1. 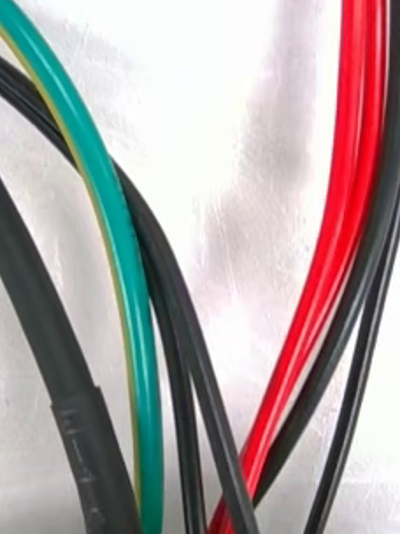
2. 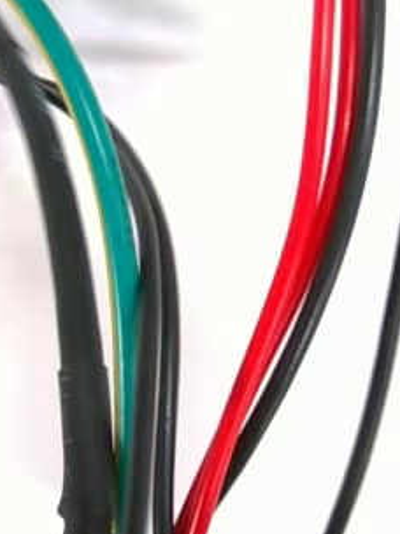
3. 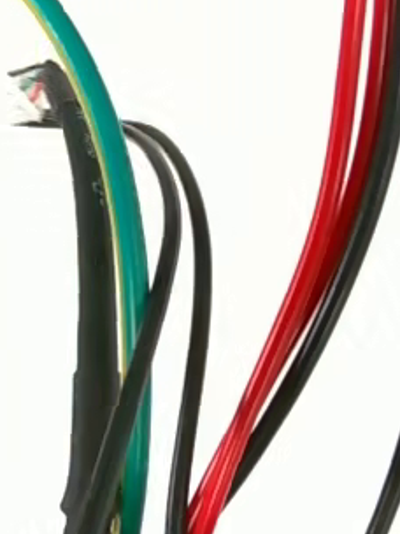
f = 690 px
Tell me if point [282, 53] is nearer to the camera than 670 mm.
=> yes
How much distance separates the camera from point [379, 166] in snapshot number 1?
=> about 87 mm
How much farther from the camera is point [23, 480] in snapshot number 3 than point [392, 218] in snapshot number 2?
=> 227 mm
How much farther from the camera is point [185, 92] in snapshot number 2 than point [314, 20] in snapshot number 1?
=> 56 mm
